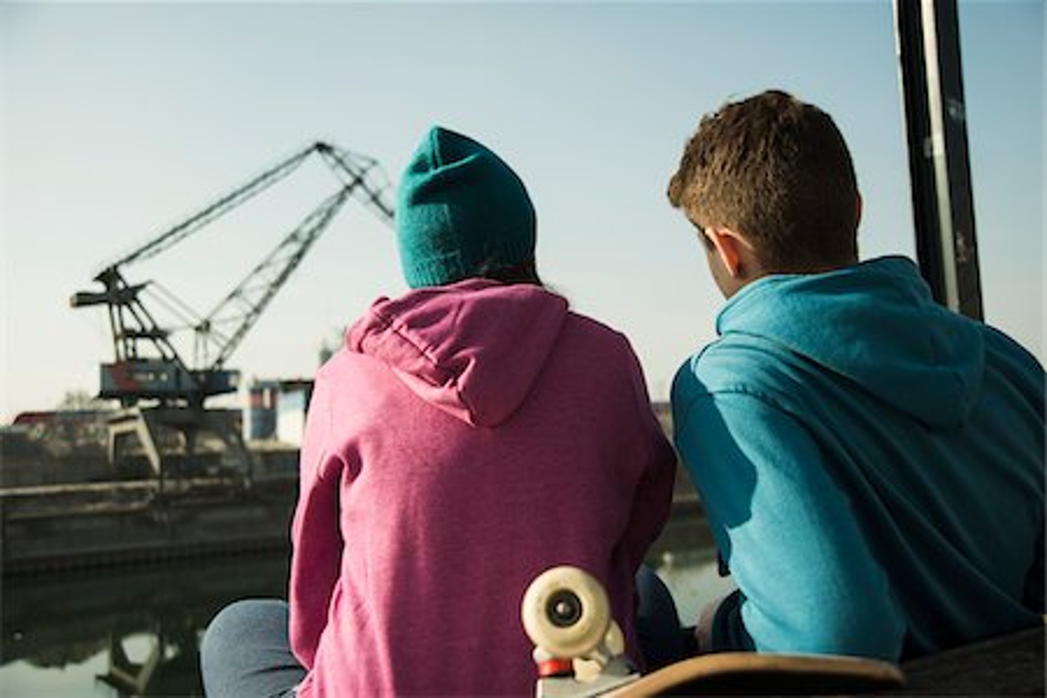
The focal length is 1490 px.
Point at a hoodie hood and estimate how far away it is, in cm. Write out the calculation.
Location: (871, 333)
Edge pixels: (743, 289), (980, 375)
Span in pixels = sqrt((980 - 743)^2 + (375 - 289)^2) = 252 px
Real span: about 28.9 cm
Distance from the camera = focal length * real span / span in pixels = 1490 * 28.9 / 252 = 170.9 cm
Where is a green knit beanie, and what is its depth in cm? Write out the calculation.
Location: (461, 212)
Edge pixels: (445, 129), (473, 275)
Span in pixels = sqrt((473 - 445)^2 + (275 - 129)^2) = 149 px
Real span: about 19.8 cm
Distance from the camera = focal length * real span / span in pixels = 1490 * 19.8 / 149 = 198.0 cm
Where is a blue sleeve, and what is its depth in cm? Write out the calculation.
Location: (782, 533)
Edge pixels: (706, 394), (852, 654)
Span in pixels = sqrt((852 - 706)^2 + (654 - 394)^2) = 298 px
Real span: about 32.6 cm
Distance from the camera = focal length * real span / span in pixels = 1490 * 32.6 / 298 = 163.0 cm
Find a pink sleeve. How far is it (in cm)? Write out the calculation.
Location: (315, 533)
Edge pixels: (308, 668), (319, 382)
Span in pixels = sqrt((319 - 308)^2 + (668 - 382)^2) = 286 px
Real span: about 37.5 cm
Distance from the camera = focal length * real span / span in pixels = 1490 * 37.5 / 286 = 195.4 cm
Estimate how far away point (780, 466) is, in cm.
163.1
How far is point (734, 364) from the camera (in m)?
1.72
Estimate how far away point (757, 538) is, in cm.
163.5
